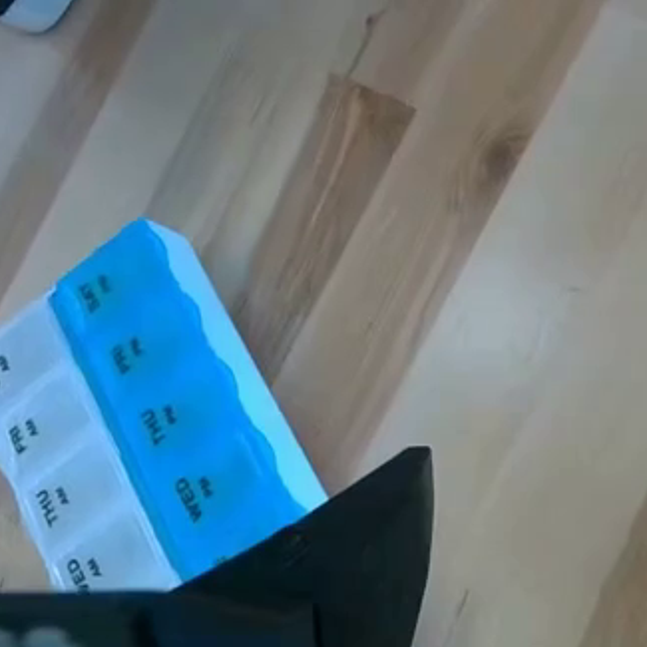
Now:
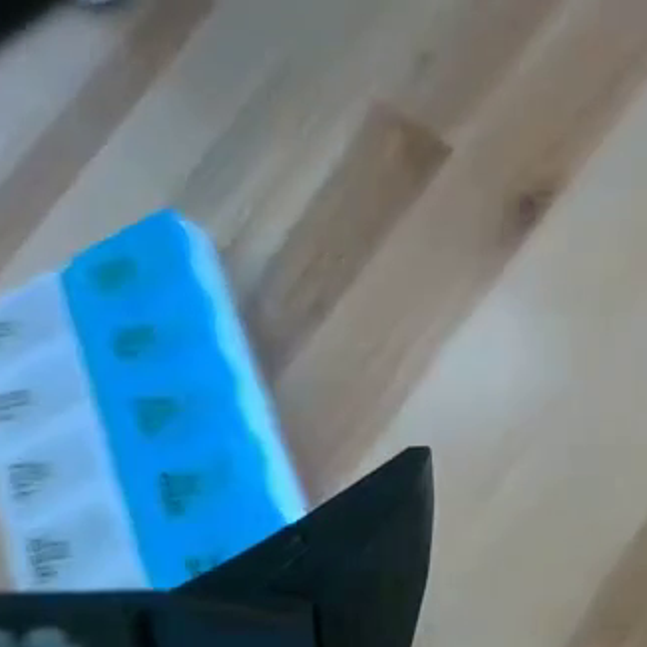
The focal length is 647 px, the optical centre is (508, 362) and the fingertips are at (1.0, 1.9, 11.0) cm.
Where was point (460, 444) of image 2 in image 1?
[468, 409]
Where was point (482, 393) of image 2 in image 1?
[483, 353]
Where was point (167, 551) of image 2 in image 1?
[196, 553]
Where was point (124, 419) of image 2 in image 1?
[132, 434]
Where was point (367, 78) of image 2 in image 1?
[318, 48]
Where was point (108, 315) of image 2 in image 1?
[100, 334]
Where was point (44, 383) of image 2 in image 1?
[51, 410]
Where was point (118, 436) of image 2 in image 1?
[130, 452]
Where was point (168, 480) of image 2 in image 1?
[186, 485]
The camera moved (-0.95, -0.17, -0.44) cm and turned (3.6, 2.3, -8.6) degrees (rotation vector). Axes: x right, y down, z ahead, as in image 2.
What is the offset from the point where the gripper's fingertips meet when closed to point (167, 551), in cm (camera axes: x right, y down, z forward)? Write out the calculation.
In image 1: (196, 553)
Lens distortion: small
Without the rotation = (196, 553) rotated by (-3.6, -2.3, 8.6) degrees = (128, 549)
Disparity in x = 128 - 167 = -39 px
Pixels from centre = 128 - 508 = -380 px
Depth = (focal length * move right - pixels from centre * move ahead) / disparity = (647 * (-0.95) - (-380) * (-0.44)) / (-39) = (-614.65 - 167.2) / (-39) = -781.85 / (-39) = 20.0 cm
Right of the camera = (x - centre x) * depth / focal length = (167 - 508) * 20.0 / 647 = -10.5 cm
Down from the camera = (y - centre y) * depth / focal length = (551 - 362) * 20.0 / 647 = 5.8 cm
Offset = (right, down, depth) - fingertips = (-10.5, 5.8, 20.0) - (1.0, 1.9, 11.0) = (-11.5, 3.9, 9.0) cm
Between the fingers? no
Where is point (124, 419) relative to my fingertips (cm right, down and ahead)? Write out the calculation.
In image 1: (132, 434)
Lens distortion: small
Without the rotation = (132, 434) rotated by (-3.6, -2.3, 8.6) degrees = (84, 417)
Disparity in x = 84 - 124 = -40 px
Pixels from centre = 84 - 508 = -424 px
Depth = (focal length * move right - pixels from centre * move ahead) / disparity = (647 * (-0.95) - (-424) * (-0.44)) / (-40) = (-614.65 - 186.56) / (-40) = -801.21 / (-40) = 20.0 cm
Right of the camera: about -12.0 cm
Down from the camera: about 1.8 cm
Offset = (right, down, depth) - fingertips = (-12.0, 1.8, 20.0) - (1.0, 1.9, 11.0) = (-13.0, -0.1, 9.0) cm
Between the fingers? no
